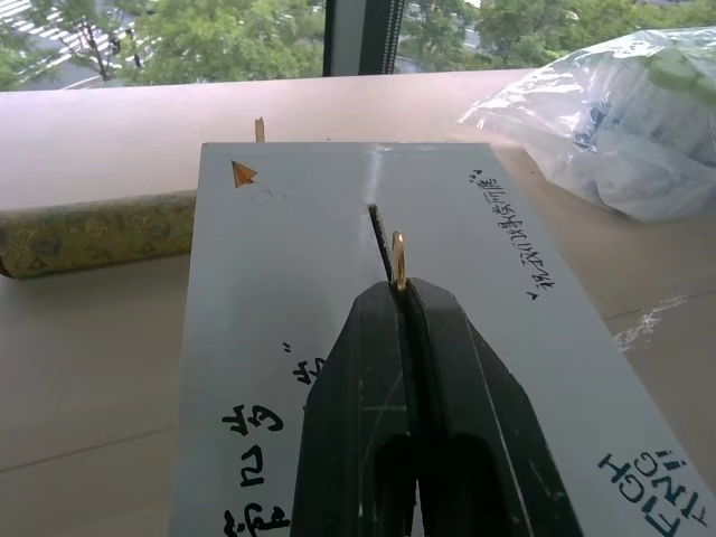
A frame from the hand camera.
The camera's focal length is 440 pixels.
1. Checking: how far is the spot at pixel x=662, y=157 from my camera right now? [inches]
14.3
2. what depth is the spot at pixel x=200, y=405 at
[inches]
4.0
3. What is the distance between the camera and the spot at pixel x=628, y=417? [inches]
4.6
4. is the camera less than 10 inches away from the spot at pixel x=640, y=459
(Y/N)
Y
